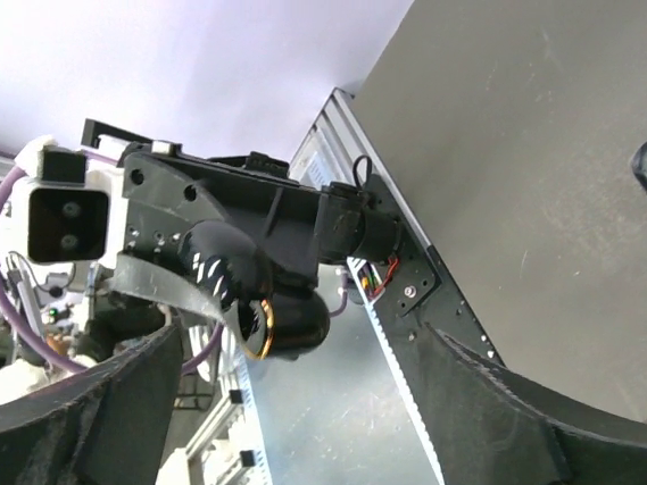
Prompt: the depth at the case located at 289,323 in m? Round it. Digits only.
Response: 0.15

